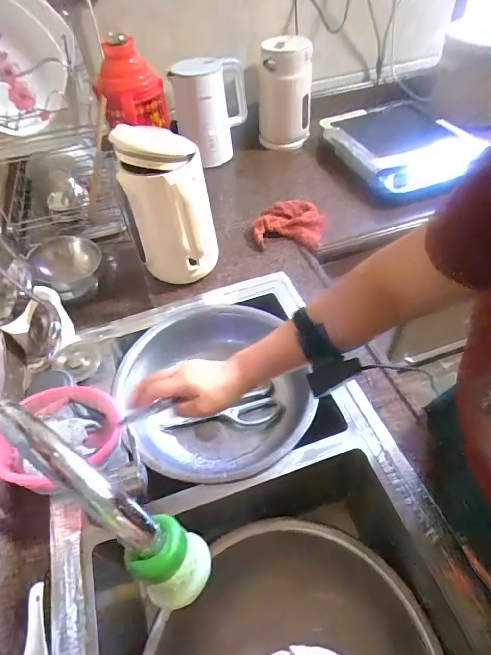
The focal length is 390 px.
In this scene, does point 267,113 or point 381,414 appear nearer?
point 381,414

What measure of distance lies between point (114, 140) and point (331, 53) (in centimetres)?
84.8

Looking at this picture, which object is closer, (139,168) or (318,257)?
(139,168)

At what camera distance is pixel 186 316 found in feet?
2.506

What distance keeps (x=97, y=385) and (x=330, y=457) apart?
1.305 feet

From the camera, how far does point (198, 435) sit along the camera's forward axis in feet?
2.251

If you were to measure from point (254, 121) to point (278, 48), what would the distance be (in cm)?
18.0

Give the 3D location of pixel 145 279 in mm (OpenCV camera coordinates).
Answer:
(-202, -97, 795)

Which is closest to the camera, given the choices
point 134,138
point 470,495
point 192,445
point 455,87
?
point 470,495

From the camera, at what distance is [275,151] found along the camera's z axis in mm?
1167

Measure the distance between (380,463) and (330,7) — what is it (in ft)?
4.169

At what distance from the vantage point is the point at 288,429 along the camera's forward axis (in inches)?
27.40

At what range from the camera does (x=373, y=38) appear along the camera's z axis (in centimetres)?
119.1

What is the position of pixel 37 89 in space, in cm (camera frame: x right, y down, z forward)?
(-36.4, -41.7, 68.8)

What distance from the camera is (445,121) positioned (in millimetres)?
1114

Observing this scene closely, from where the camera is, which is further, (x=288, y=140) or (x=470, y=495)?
(x=288, y=140)

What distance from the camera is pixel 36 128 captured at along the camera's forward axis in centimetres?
73.0

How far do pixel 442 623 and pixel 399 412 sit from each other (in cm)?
26.4

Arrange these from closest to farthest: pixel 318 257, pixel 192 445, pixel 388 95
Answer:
pixel 192 445
pixel 318 257
pixel 388 95

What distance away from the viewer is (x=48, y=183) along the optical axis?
868 millimetres

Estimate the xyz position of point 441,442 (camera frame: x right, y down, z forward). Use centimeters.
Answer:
(28.1, 16.6, 56.4)

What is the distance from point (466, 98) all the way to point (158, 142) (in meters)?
0.954

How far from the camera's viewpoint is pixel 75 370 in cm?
66.8
